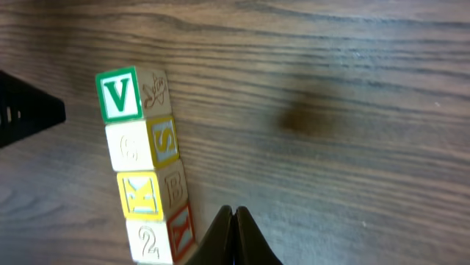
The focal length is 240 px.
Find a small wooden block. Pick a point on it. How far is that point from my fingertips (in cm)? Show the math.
Where the fingertips would meet: at (232, 219), depth ≈ 9.5 cm
Small wooden block: at (152, 190), depth ≈ 13.9 cm
Forward = object depth − fingertip depth = 13.9 − 9.5 = 4.4 cm
Right of the fingertips ≈ -4.7 cm
Down from the fingertips ≈ -0.1 cm
Total distance = √(forward² + right² + down²) = √(4.4² + (-4.7)² + (-0.1)²) = 6.4 cm
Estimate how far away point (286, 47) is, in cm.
13.3
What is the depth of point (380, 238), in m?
0.132
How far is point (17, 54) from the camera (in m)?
0.201
